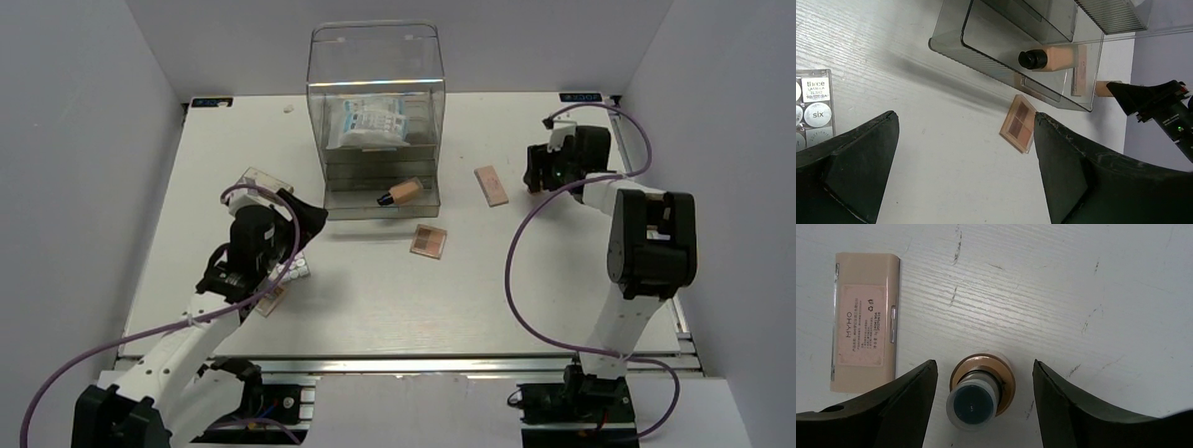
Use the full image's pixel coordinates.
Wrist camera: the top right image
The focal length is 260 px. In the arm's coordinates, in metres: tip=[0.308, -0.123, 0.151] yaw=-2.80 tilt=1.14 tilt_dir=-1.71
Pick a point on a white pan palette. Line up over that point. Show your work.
White pan palette: at (799, 106)
Where the gripper would land: (866, 112)
Gap right in the picture ~ -0.056 m
Gap up in the picture ~ 0.006 m
Picture right, in the arm's axes = (cos(yaw), sin(yaw)) = (cos(-2.80), sin(-2.80)) = (-0.942, -0.335)
Picture up, in the arm's axes = (-sin(yaw), cos(yaw)) = (0.335, -0.942)
Move = gap right * picture right + gap up * picture up = -0.056 * (-0.942, -0.335) + 0.006 * (0.335, -0.942) = (0.055, 0.013) m
New position = tip + move = (0.308, -0.123) + (0.055, 0.013) = (0.363, -0.110) m
Length of the move = sqrt(0.055**2 + 0.013**2) = 0.057 m
Lined up already (within 0.02 m)? 0.057 >= 0.02, so no
